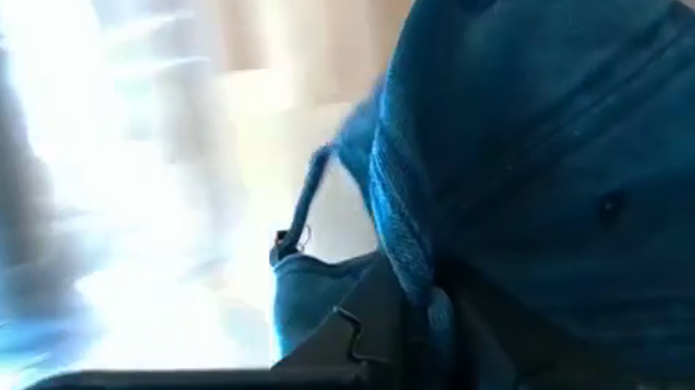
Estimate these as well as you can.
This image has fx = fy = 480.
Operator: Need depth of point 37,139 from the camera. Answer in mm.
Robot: 300mm
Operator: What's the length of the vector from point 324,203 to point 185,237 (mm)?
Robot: 89mm
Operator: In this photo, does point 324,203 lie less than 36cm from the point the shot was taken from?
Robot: yes
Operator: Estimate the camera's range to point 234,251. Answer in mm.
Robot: 259mm
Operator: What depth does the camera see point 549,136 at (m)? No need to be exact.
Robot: 0.12m
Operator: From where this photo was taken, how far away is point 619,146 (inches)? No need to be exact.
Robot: 5in
